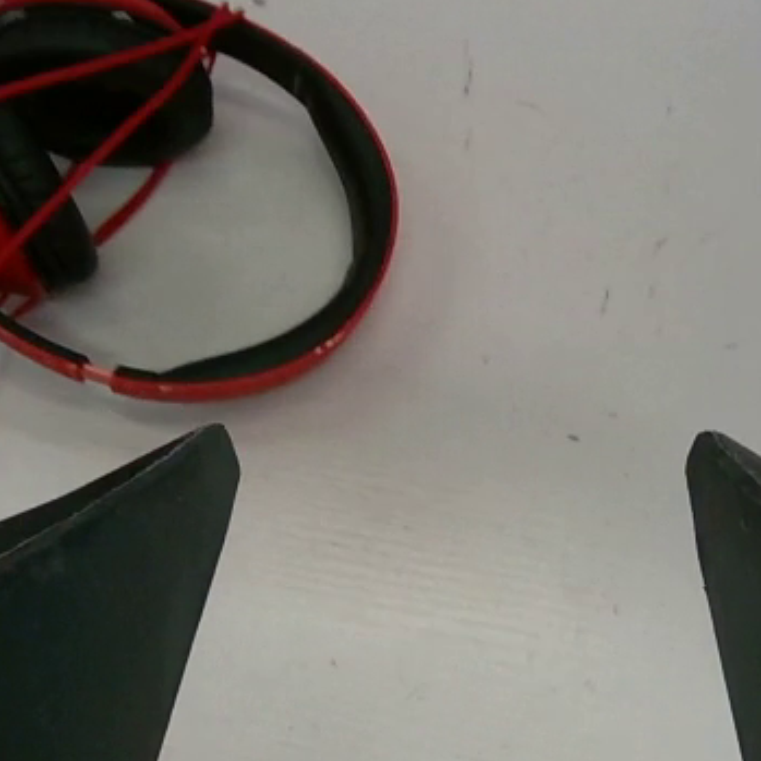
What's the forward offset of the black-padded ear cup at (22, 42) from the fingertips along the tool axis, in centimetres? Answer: 19.3 centimetres.
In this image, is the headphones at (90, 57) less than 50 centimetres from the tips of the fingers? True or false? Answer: True.
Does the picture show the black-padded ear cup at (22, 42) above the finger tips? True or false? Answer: True.
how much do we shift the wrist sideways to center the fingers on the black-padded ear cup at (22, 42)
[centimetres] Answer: Left by 16.3 centimetres.
